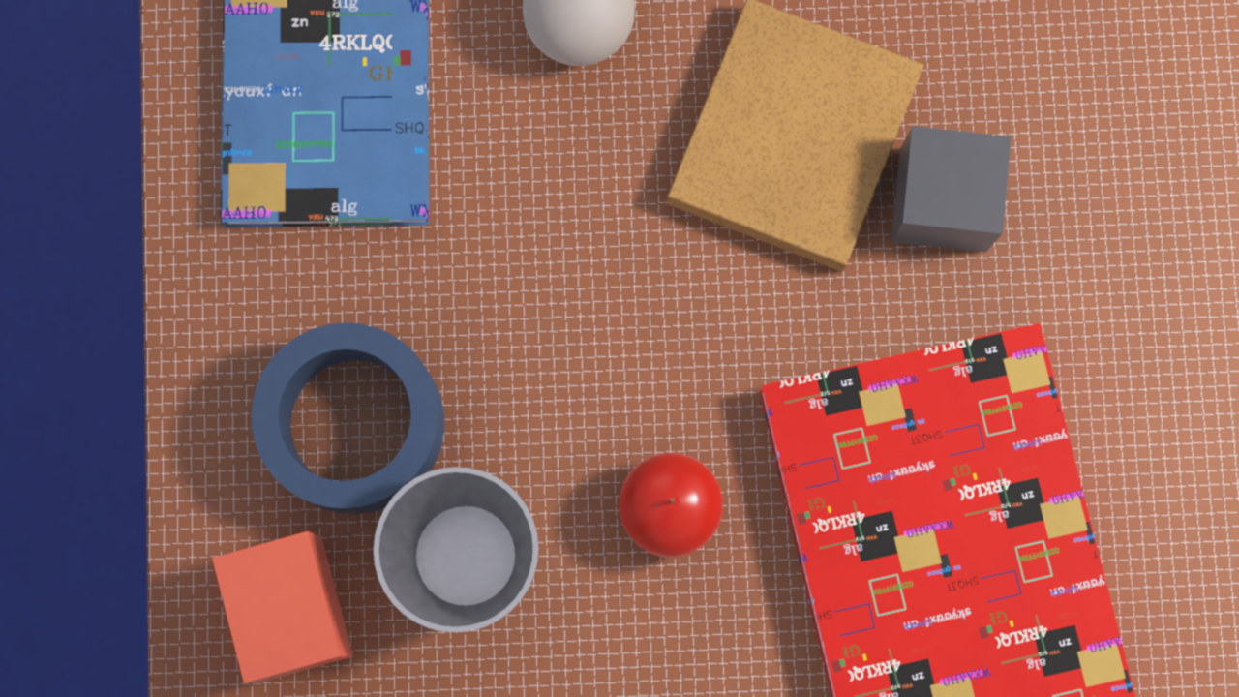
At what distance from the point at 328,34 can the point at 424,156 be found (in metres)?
0.095

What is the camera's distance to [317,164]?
1.317 meters

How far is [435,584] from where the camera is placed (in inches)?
50.95

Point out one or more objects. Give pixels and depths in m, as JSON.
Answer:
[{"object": "cup", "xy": [456, 549], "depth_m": 1.297}, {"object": "cube", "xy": [951, 189], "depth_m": 1.272}]

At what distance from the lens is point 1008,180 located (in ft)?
4.368

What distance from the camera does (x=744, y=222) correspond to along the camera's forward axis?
130.4 centimetres

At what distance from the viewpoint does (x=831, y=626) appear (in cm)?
126.6

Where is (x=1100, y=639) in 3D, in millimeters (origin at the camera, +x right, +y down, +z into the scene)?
(275, 167, 1265)

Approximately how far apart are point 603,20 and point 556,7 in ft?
0.094

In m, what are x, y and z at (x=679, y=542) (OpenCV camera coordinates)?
(0.034, 0.110, 1.255)

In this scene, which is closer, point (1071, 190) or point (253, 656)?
point (253, 656)

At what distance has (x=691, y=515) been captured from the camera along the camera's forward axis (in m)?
1.250

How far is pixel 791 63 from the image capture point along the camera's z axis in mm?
1318

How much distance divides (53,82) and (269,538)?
0.951m

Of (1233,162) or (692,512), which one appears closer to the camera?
(692,512)

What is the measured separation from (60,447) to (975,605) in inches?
42.50

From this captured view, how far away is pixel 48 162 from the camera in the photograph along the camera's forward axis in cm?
210.2
